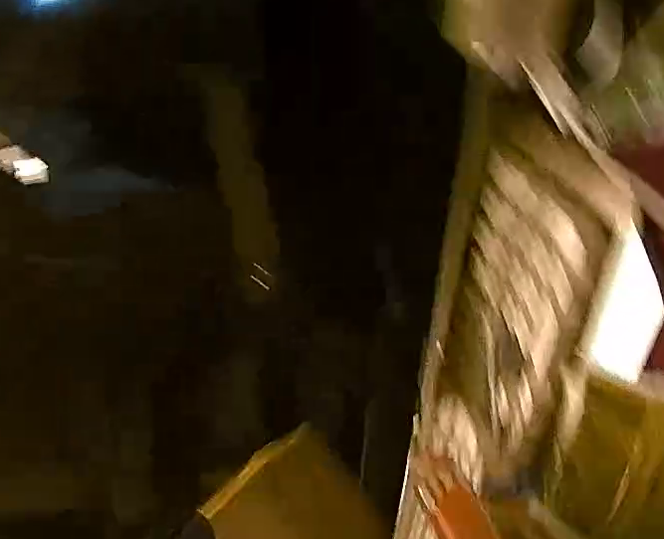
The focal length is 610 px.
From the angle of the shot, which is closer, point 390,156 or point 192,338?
point 390,156

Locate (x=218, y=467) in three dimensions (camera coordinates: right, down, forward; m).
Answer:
(-0.085, 0.138, 0.418)

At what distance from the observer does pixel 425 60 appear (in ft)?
0.994

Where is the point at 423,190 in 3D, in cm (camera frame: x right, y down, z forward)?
(5.0, -4.4, 33.5)

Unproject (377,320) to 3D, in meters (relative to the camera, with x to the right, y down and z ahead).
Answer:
(0.028, 0.031, 0.372)

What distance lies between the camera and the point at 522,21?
0.212 metres

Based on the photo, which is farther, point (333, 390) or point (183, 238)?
point (333, 390)

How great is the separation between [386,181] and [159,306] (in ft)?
0.505

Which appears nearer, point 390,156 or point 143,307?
point 390,156

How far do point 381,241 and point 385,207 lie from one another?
21mm

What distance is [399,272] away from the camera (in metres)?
0.357

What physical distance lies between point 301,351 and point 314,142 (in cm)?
13.1

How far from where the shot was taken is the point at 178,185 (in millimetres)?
333

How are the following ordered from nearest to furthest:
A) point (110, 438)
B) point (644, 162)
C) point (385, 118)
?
point (644, 162)
point (385, 118)
point (110, 438)

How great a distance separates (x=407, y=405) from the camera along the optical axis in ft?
1.313

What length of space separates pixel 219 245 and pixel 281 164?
5.9cm

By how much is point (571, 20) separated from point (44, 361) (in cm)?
36.0

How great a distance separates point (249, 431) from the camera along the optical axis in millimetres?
405

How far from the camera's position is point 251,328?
0.373m

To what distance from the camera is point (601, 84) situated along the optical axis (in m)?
0.215

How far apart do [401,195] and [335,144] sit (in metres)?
0.047

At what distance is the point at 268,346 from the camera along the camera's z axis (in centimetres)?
37.8

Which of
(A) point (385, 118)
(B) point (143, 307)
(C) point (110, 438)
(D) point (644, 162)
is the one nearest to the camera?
(D) point (644, 162)
